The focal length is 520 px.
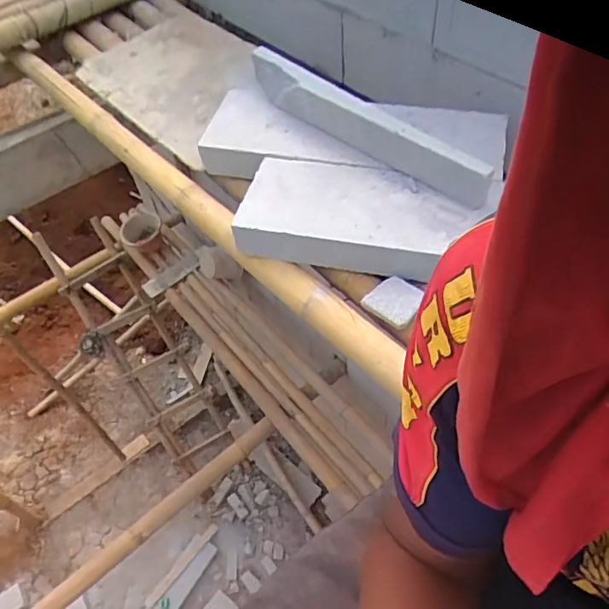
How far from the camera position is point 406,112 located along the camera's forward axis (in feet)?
3.46

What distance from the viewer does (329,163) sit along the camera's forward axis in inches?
39.99

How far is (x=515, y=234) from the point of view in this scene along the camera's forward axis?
0.535 feet

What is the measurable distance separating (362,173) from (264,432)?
2.02 m

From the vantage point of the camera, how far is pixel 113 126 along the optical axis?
129.5cm

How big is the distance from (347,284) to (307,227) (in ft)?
0.43

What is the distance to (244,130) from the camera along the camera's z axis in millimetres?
1121

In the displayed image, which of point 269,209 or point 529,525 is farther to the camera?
point 269,209

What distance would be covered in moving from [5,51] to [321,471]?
2.05m

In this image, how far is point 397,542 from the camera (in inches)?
14.63

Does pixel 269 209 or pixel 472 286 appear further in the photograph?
pixel 269 209

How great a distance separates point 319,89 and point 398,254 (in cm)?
39.9

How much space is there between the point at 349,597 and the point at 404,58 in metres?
1.14

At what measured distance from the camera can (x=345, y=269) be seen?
0.94 m

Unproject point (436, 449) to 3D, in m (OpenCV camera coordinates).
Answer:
(0.079, 0.086, 0.312)

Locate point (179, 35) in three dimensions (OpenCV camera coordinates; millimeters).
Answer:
(-365, -786, 1531)

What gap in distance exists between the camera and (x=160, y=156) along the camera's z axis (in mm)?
1194

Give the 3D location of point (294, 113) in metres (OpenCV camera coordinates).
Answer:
(-0.020, -0.394, 1.084)

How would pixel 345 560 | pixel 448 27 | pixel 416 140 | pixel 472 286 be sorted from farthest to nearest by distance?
1. pixel 448 27
2. pixel 416 140
3. pixel 345 560
4. pixel 472 286

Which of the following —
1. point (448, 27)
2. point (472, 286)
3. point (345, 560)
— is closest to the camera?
point (472, 286)

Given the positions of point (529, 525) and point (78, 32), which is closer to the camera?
point (529, 525)

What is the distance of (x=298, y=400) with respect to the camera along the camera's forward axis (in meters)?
2.67

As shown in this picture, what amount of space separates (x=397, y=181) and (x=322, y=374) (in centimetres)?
191.6
